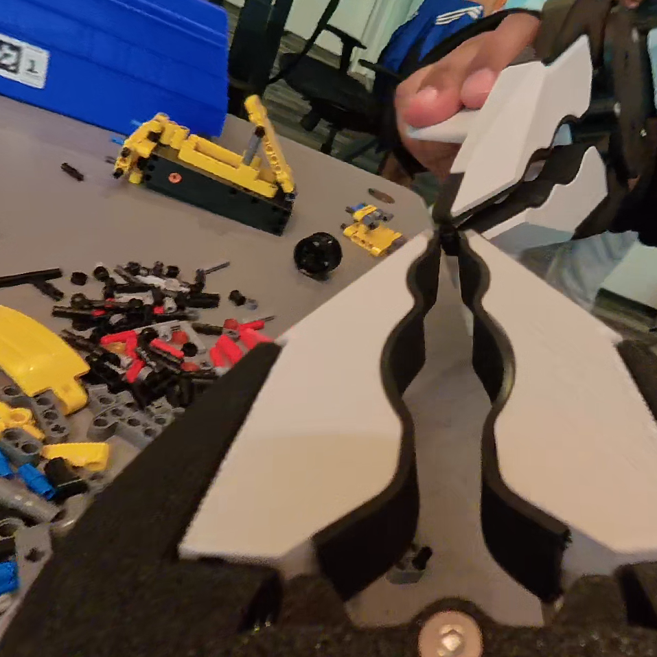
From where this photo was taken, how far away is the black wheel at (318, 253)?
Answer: Depth: 16.0 in.
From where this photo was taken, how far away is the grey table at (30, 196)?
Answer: Depth: 14.9 in.
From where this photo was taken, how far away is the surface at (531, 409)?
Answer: Depth: 3.1 in.
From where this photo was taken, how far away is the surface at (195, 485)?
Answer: Depth: 3.1 in.
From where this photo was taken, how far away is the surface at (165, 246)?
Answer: Depth: 15.2 in.
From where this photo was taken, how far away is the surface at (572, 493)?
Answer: Depth: 2.6 in.
